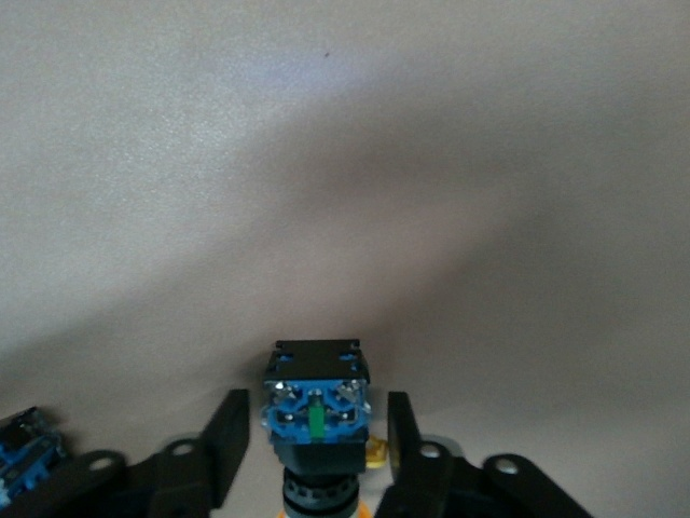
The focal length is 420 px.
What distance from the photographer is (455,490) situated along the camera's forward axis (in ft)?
0.343

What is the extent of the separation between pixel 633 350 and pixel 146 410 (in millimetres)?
193

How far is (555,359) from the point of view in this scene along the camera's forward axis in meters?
0.161

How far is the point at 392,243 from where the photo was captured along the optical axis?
0.148 meters

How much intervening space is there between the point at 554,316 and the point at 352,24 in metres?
0.125

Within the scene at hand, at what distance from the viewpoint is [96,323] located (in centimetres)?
15.5

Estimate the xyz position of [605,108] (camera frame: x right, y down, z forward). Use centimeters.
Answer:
(8.5, -5.0, 13.6)

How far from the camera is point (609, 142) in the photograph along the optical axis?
14.0 centimetres

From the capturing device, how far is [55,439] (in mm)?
161

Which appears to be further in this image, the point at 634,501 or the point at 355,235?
the point at 634,501

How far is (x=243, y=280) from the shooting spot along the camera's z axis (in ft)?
0.494

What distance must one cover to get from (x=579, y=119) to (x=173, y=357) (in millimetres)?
168

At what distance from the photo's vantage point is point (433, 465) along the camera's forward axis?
0.109 metres

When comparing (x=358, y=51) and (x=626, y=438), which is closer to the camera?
(x=358, y=51)

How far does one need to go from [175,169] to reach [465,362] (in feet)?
0.415

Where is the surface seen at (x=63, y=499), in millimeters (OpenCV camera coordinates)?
(-65, 55, 95)
